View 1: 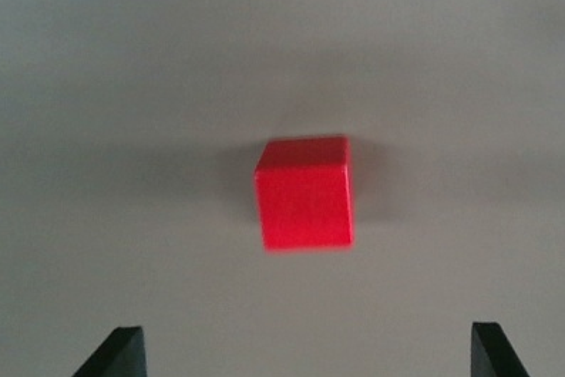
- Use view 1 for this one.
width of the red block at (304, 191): 5.1 cm
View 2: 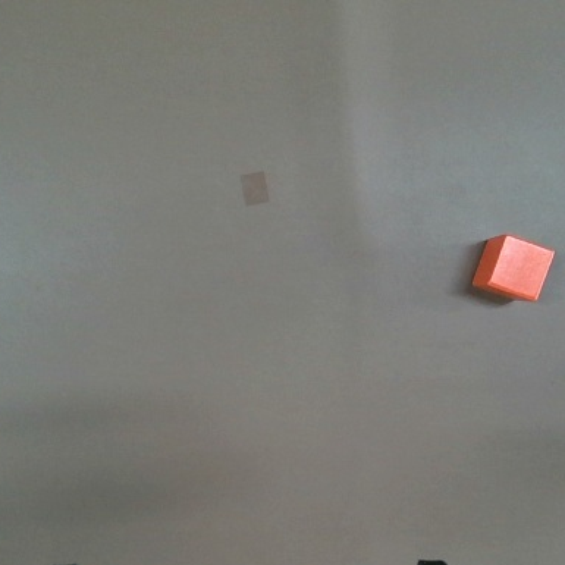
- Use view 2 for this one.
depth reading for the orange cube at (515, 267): 51.7 cm
